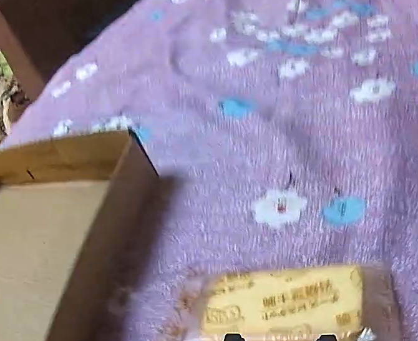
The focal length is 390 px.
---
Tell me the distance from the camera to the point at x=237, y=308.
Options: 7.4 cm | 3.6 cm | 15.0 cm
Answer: 15.0 cm
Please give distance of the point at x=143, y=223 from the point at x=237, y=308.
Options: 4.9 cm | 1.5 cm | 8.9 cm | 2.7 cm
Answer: 8.9 cm
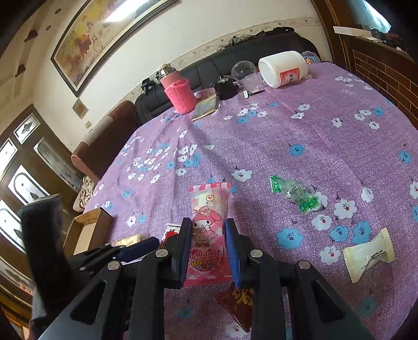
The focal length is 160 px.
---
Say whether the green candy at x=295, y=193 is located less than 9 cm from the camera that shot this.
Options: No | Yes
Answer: No
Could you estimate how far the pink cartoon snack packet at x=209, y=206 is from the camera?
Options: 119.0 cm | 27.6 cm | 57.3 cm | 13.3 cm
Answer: 13.3 cm
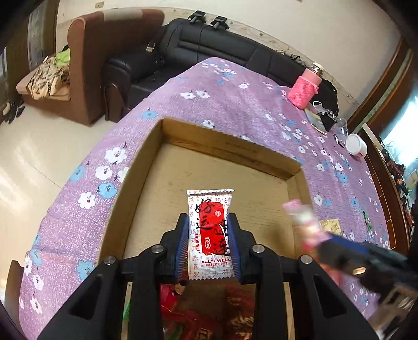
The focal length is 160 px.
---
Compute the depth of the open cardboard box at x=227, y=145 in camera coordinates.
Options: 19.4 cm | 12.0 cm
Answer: 19.4 cm
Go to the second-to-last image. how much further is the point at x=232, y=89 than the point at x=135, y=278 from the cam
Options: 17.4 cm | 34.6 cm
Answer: 34.6 cm
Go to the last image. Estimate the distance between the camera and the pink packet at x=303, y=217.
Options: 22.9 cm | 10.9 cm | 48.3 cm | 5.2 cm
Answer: 10.9 cm
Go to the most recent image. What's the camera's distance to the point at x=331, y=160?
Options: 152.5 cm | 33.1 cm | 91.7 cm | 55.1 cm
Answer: 33.1 cm
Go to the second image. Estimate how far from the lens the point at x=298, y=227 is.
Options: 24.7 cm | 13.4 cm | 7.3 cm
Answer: 13.4 cm
